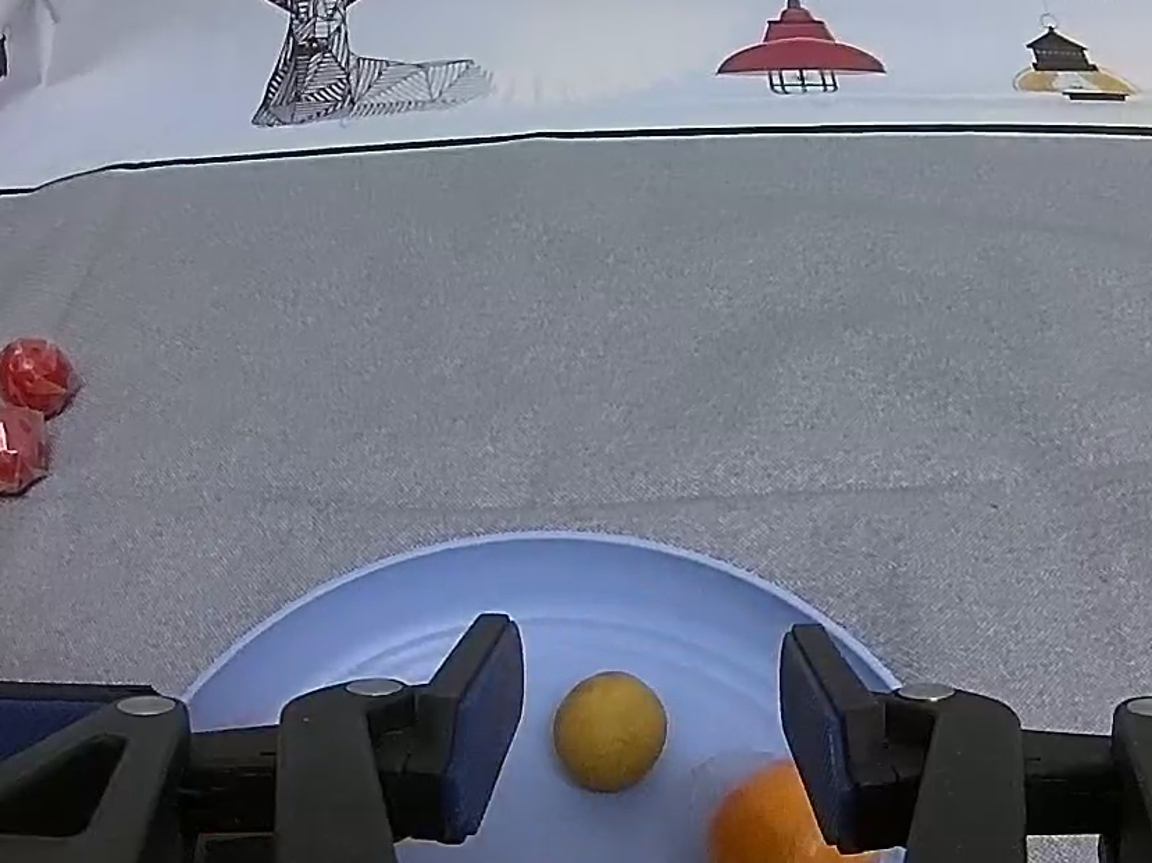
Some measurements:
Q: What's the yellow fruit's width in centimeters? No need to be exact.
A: around 3 cm
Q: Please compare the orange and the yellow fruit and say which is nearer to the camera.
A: the orange
